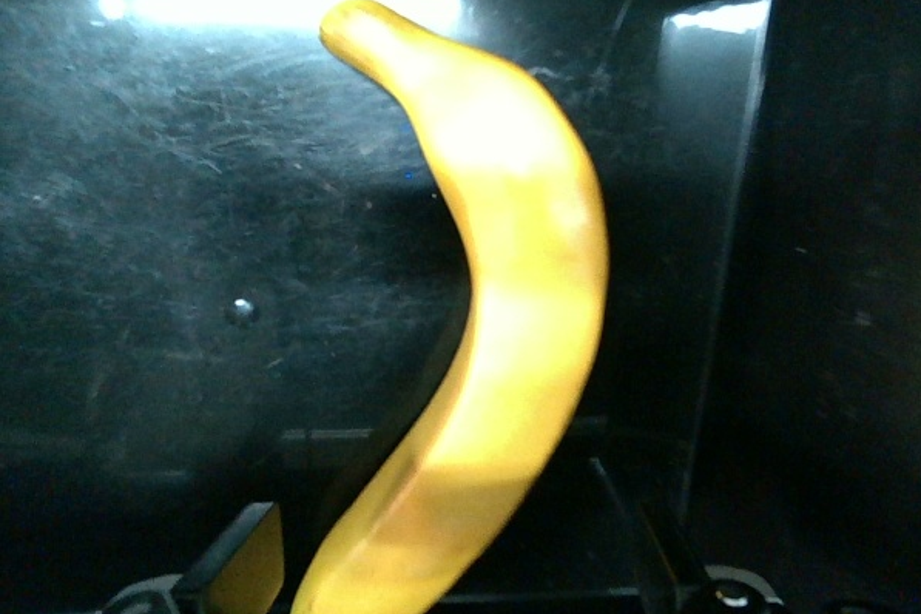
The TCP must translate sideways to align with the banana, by 0.012 meters to the right.
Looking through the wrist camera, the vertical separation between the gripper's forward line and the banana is 0.095 meters up.
